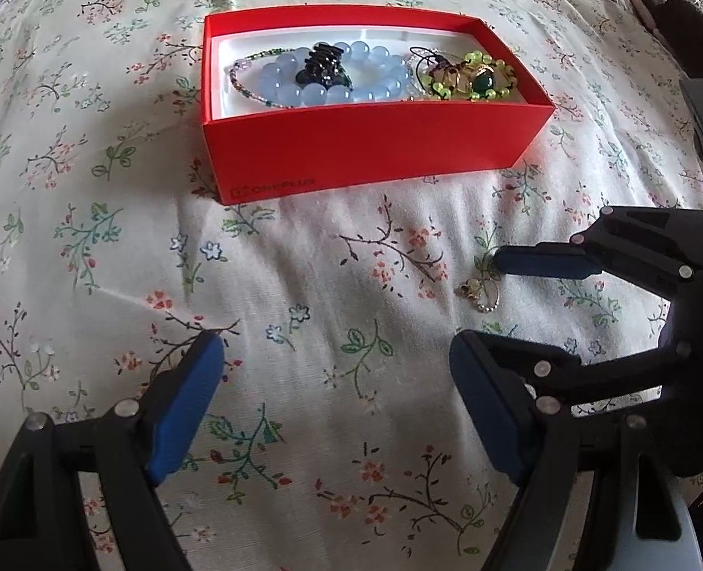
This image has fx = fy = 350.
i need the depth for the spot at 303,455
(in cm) The spot at 303,455 sits about 12.8 centimeters away.
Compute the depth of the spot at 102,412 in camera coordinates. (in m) 0.117 meters or so.
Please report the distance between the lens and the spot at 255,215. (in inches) Estimated at 6.3 inches.
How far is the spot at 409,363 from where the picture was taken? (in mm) Somewhere near 150 millimeters.
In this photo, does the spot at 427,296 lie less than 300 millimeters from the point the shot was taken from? yes
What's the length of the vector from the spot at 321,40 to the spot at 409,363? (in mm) Best guess: 176 millimeters.
